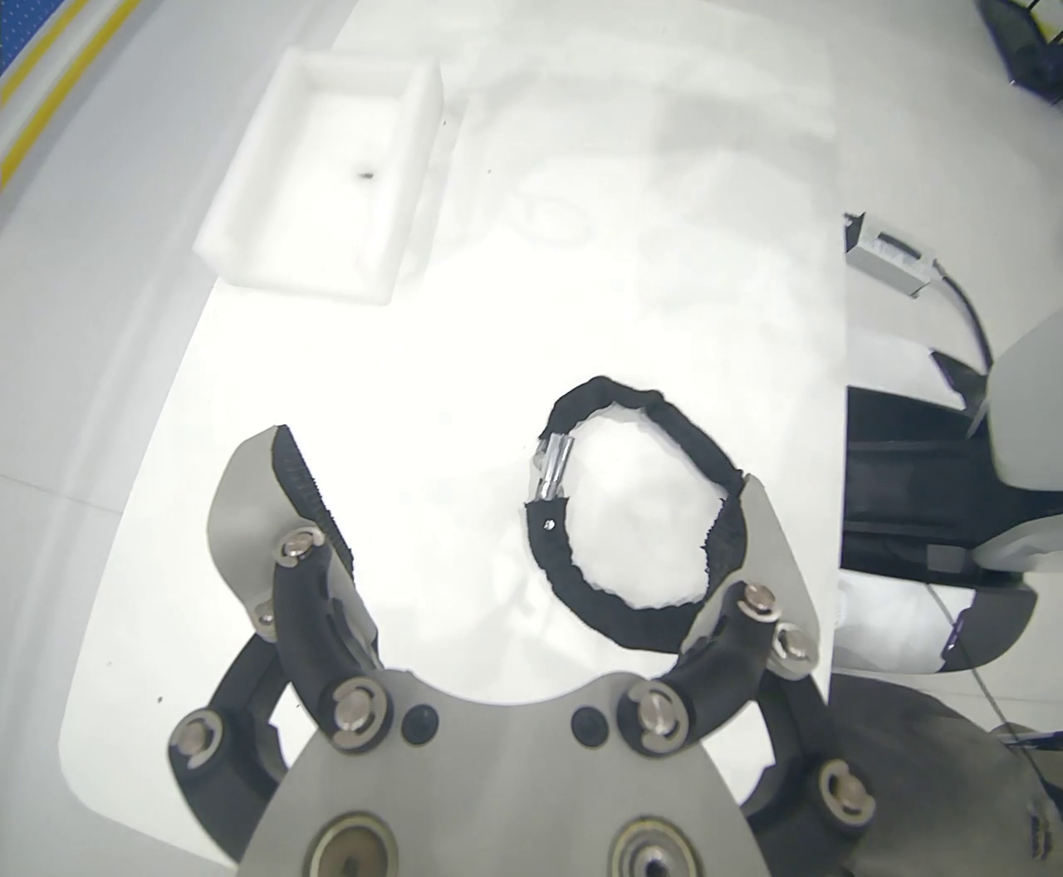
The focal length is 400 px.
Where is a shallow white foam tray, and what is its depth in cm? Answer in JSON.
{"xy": [318, 177], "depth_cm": 37.2}
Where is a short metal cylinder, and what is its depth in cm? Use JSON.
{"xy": [555, 471], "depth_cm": 29.5}
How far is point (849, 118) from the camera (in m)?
1.29
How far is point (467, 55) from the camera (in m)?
0.43
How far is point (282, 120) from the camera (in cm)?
36.7
